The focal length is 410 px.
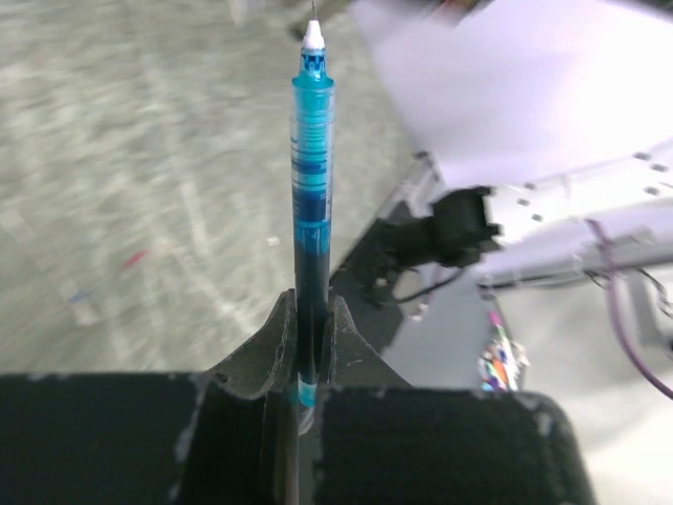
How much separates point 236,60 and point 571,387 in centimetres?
106.4

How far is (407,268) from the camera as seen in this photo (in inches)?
22.16

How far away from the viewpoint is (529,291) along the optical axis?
93.6 cm

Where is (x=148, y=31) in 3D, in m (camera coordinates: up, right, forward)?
(0.184, -0.153, 0.334)

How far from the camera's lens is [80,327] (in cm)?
24.5

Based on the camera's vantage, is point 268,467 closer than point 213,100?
Yes

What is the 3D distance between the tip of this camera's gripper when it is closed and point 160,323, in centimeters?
18.2

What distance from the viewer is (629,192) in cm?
39.6

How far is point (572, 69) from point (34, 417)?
76.2cm

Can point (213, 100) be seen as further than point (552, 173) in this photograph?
No

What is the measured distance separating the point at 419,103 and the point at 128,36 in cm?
53.1

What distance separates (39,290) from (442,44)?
669 millimetres

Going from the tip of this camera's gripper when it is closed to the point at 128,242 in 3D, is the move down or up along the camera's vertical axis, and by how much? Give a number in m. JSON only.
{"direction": "up", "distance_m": 0.026}

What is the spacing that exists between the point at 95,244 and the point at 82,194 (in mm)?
34

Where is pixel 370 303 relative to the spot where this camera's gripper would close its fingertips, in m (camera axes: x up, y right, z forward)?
(-0.040, 0.049, 0.348)

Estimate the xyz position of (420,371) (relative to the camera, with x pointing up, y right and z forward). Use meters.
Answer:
(-0.158, 0.116, 0.558)

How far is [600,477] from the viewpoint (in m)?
1.14

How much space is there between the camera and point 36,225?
23.9cm

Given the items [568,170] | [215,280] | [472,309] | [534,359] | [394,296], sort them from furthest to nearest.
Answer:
[534,359] > [472,309] > [568,170] > [394,296] > [215,280]

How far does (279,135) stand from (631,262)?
0.64 m

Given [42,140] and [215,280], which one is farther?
[215,280]

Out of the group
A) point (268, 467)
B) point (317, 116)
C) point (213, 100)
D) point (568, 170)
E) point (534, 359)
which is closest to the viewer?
point (268, 467)

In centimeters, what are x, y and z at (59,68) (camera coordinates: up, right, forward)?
(12.4, -18.3, 27.0)

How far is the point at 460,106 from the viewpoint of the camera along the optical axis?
2.335 ft

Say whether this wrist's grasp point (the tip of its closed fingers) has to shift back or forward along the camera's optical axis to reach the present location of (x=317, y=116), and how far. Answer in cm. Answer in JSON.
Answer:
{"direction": "back", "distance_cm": 6.4}

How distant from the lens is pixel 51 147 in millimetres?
255

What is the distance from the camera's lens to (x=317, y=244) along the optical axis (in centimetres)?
10.5
